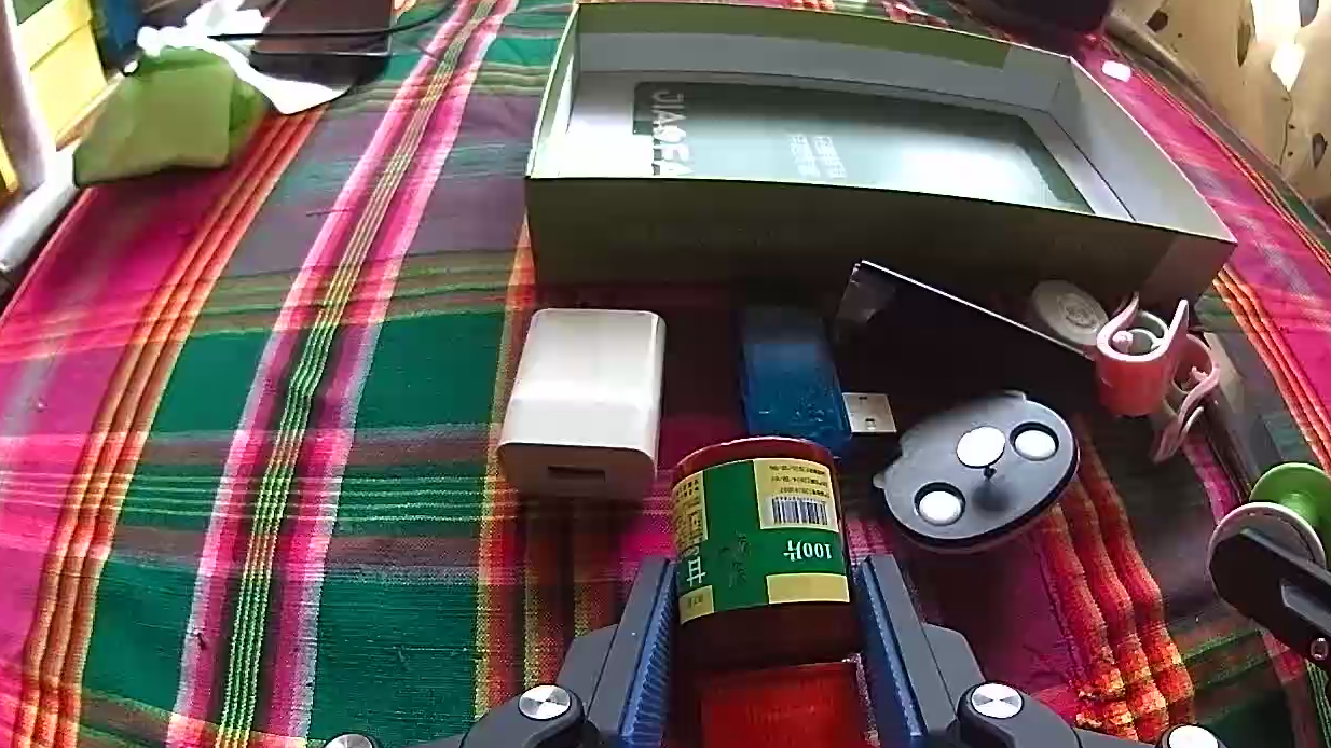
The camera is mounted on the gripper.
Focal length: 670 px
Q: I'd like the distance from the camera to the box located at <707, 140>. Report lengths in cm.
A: 23.3 cm
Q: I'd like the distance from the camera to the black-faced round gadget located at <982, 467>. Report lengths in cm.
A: 13.9 cm
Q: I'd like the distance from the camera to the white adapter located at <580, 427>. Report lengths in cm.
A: 12.9 cm
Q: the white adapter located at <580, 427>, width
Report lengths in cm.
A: 3.2 cm
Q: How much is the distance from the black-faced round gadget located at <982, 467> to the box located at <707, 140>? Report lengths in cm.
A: 16.1 cm
